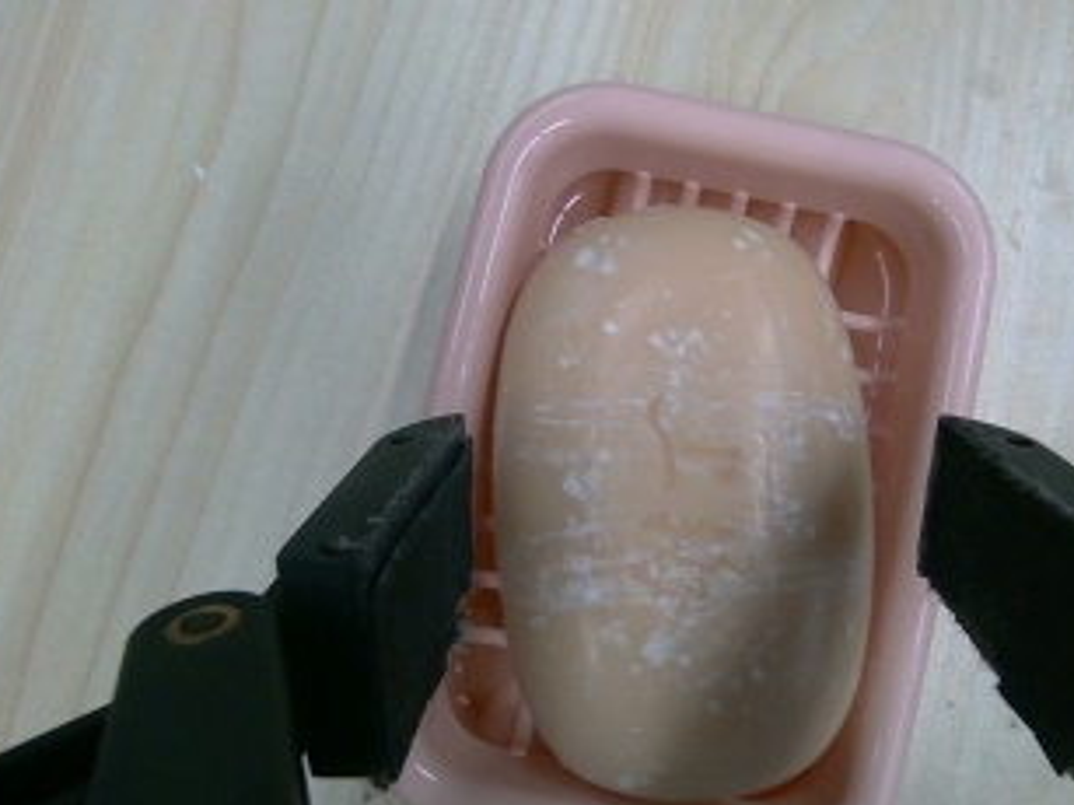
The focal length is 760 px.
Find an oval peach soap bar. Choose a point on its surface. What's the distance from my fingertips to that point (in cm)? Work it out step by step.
Where the fingertips would meet: pixel (698, 470), depth ~ 11.4 cm
Oval peach soap bar: pixel (680, 453), depth ~ 10.7 cm
Ahead = object depth - fingertip depth = 10.7 - 11.4 = -0.7 cm
Right of the fingertips ~ -0.3 cm
Down from the fingertips ~ -0.3 cm
Total distance = sqrt(ahead**2 + right**2 + down**2) = sqrt((-0.7)**2 + (-0.3)**2 + (-0.3)**2) = 0.8 cm
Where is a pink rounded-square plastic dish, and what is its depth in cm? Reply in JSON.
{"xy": [613, 148], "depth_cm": 12.9}
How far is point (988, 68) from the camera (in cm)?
15.6
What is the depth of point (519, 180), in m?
0.124
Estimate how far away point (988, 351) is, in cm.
15.3
